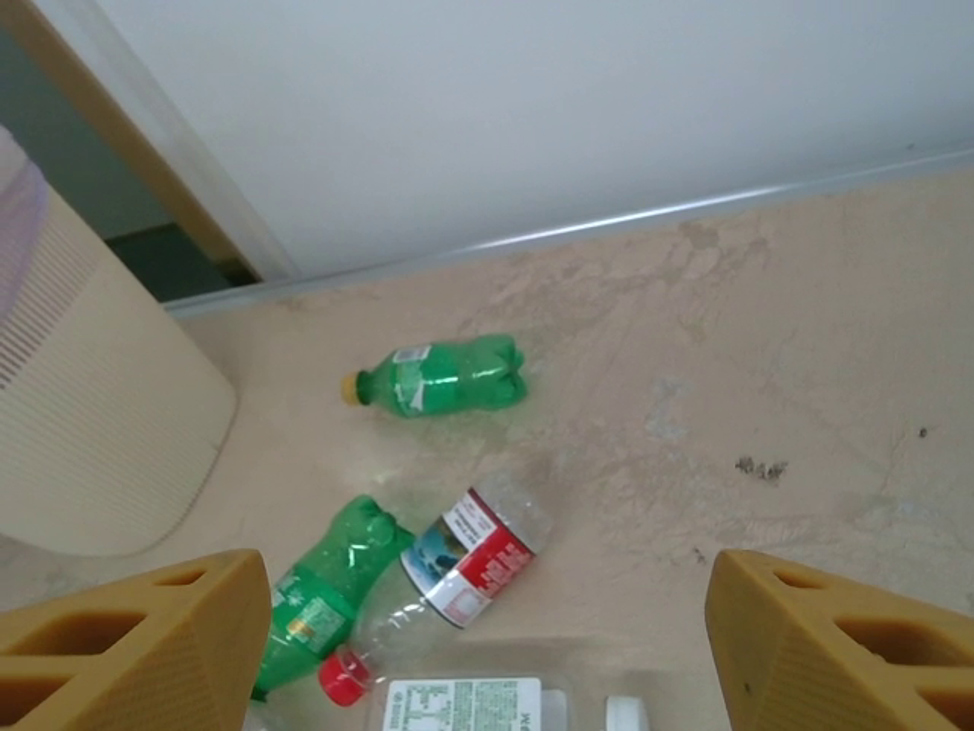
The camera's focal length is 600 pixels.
To pick up the green bottle at 431,379, how wide is it across in cm? Number only.
5.6
Estimate how far from the lens the green bottle at 431,379 is. Answer in cm. Number only.
48.0
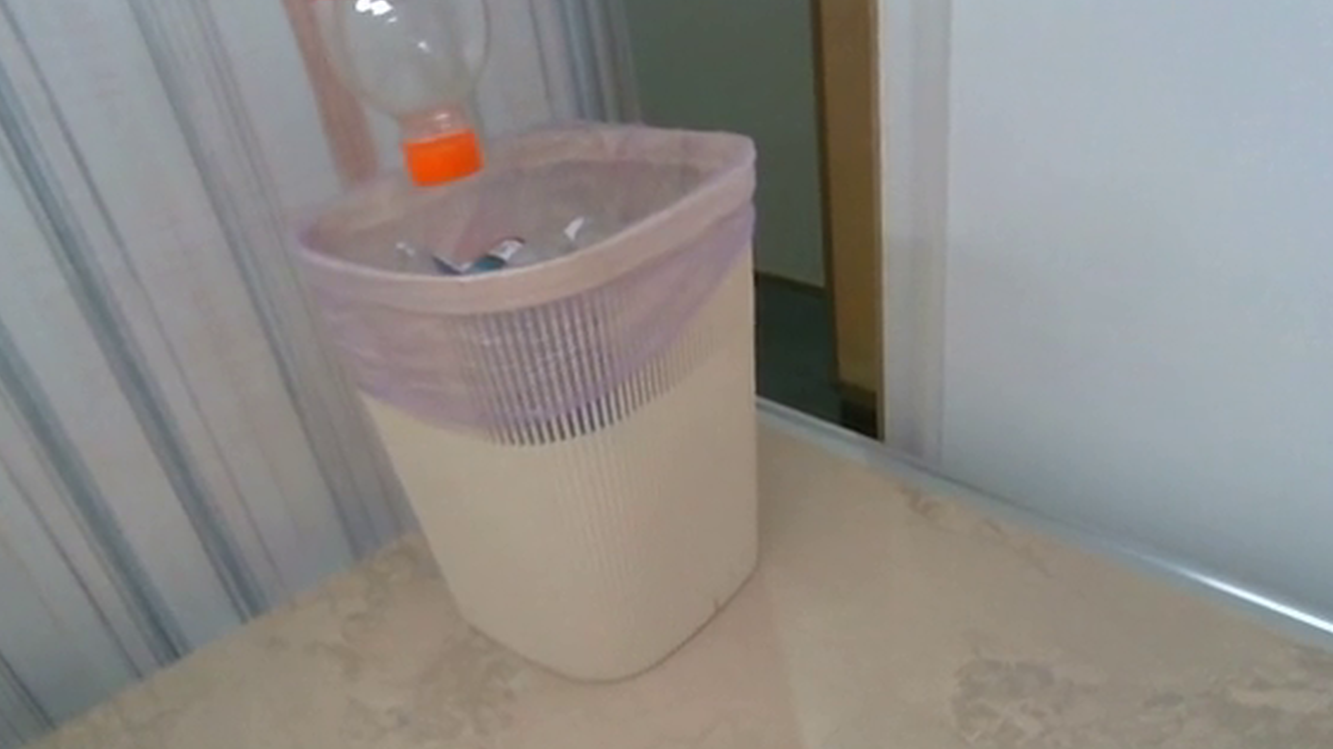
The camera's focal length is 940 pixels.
To pick up the bin, how wide is it across in cm? Number only.
24.1
Estimate how far from the lens the bin is. Answer in cm. Number only.
50.6
